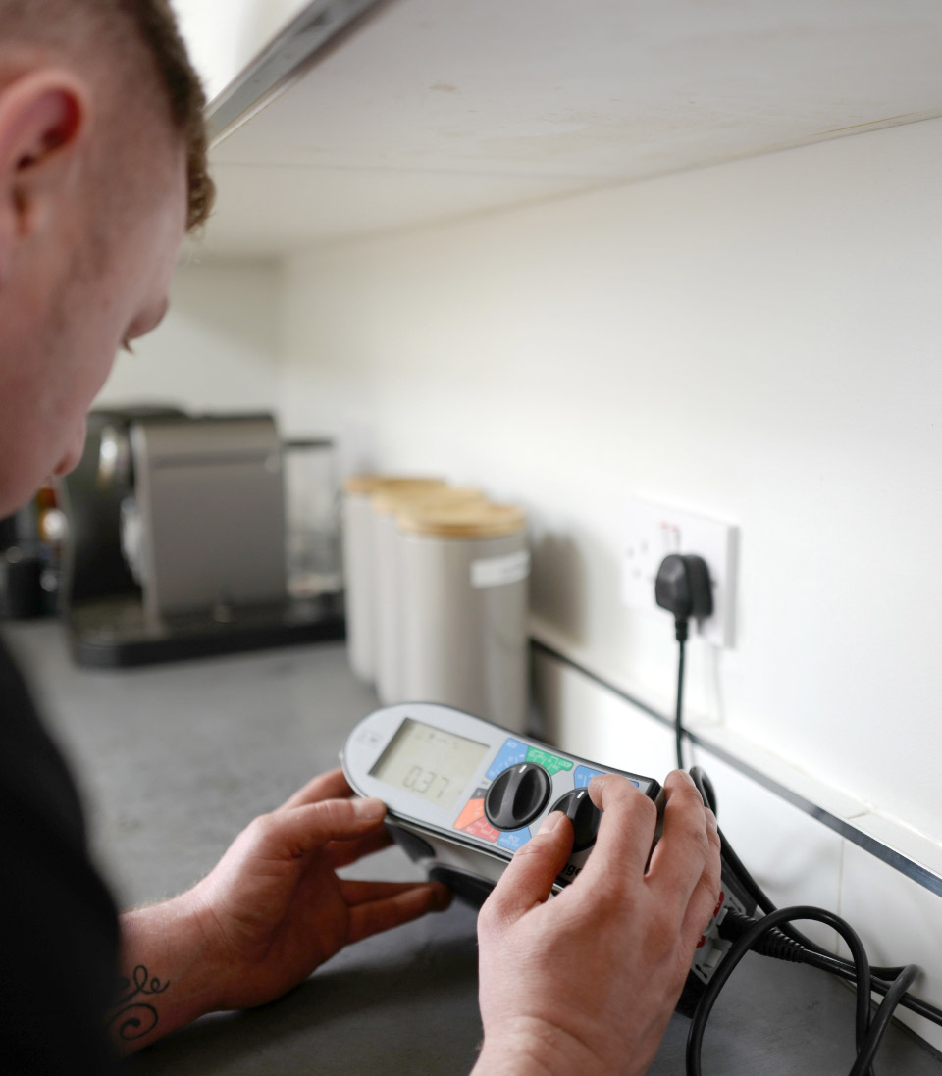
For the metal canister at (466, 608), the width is 9.0 centimetres.
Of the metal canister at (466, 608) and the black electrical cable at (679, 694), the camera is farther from the metal canister.
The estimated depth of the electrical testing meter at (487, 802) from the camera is 77.4 centimetres.
